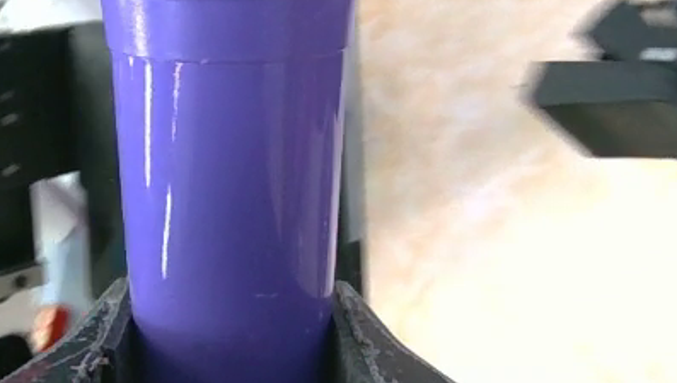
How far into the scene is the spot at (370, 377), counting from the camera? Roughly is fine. about 4 inches
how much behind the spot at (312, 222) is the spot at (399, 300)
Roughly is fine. about 15 inches
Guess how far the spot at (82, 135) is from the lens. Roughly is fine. about 9 inches
